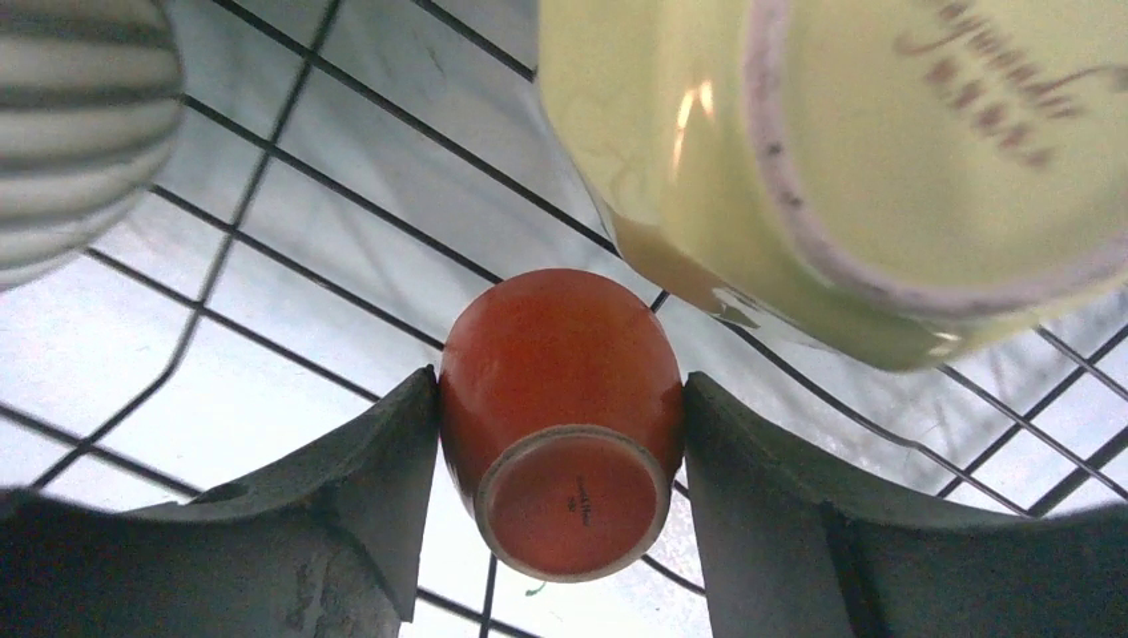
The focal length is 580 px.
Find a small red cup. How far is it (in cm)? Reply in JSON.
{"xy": [558, 378], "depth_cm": 11.5}
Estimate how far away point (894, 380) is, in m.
0.207
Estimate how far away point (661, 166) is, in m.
0.055
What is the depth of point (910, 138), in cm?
4.9
